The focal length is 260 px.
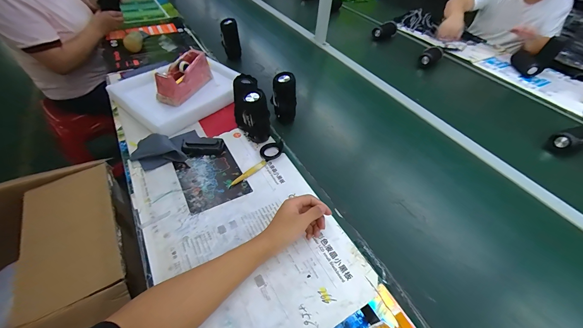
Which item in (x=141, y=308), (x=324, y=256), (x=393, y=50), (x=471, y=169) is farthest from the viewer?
(x=393, y=50)

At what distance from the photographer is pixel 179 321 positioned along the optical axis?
0.396 metres

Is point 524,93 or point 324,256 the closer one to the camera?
point 324,256

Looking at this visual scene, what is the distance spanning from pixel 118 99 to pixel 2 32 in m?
0.475

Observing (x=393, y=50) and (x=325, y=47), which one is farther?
(x=393, y=50)

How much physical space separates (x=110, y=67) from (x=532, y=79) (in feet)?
6.325

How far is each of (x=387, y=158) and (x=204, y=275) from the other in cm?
90.2

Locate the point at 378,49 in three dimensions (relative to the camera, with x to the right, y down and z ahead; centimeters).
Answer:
(48.4, -63.7, 142.7)

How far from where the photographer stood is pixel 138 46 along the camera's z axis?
1.154 metres

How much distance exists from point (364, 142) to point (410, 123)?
0.195 m

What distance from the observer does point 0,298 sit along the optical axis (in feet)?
2.062

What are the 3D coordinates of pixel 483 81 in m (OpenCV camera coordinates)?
(0.872, -0.376, 1.170)

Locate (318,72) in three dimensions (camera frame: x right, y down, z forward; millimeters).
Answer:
(149, -514, 1444)

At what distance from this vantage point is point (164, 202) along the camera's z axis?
58.2 centimetres

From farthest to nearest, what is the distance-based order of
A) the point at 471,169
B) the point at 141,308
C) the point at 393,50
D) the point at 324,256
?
the point at 393,50
the point at 471,169
the point at 324,256
the point at 141,308

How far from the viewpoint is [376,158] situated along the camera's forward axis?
3.686 feet

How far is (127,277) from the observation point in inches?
20.64

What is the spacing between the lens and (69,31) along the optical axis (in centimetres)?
102.1

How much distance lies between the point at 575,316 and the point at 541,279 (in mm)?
140

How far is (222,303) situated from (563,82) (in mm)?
1660

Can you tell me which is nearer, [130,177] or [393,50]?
[130,177]

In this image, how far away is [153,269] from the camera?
0.482 m

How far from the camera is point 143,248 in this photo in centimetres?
50.3
